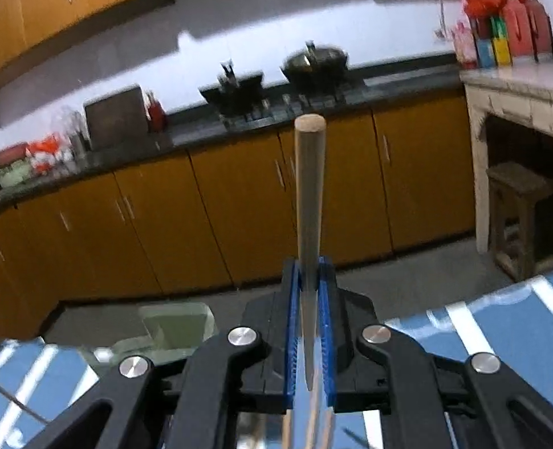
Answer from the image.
[INFO] which farther the green perforated utensil holder at 177,325 vs pixel 154,223: Pixel 154,223.
[INFO] which farther pixel 151,103 vs pixel 183,173: Pixel 151,103.
[INFO] which farther pixel 410,73 vs pixel 388,109: Pixel 410,73.
[INFO] which farther pixel 434,146 vs pixel 369,240: Pixel 369,240.
[INFO] Distance (pixel 388,109, the green perforated utensil holder at 177,325): 122 centimetres.
